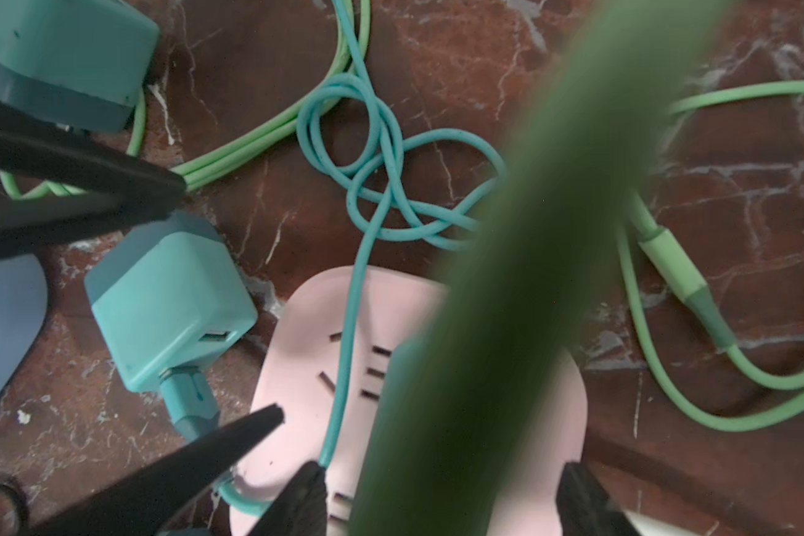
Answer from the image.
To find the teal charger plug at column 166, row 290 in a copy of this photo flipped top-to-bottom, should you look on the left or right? Left
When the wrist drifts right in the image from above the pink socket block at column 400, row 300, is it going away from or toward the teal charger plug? Away from
